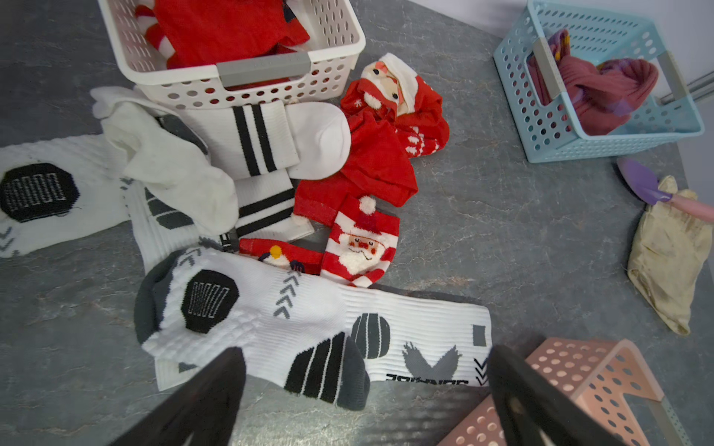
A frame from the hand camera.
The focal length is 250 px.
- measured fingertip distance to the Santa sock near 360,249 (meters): 0.177
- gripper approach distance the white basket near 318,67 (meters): 0.232
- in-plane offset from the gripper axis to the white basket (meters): 0.042 left / 0.103 up
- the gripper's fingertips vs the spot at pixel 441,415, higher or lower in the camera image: higher
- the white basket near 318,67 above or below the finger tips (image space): above
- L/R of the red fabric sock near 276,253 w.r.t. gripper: left
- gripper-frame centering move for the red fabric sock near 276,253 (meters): 0.081 left / 0.049 down
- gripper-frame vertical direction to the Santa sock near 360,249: down
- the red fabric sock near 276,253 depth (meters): 0.244
